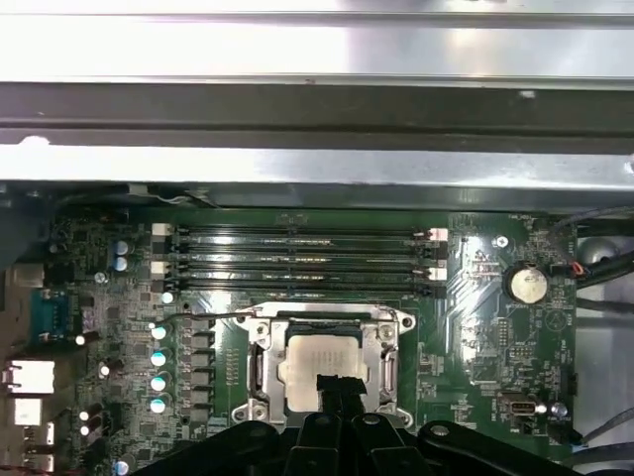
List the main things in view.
A green circuit board with a processor, memory slots, a round battery, cables, metal rails and a black gripper.
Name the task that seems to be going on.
Working on a computer's processor.
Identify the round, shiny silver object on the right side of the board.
It is a coin cell battery.
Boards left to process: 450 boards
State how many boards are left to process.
There are 450 boards left to process.
What's the distance from my viewpoint to the green motherboard at (475, 342)? (in cm) No need to be exact.
22
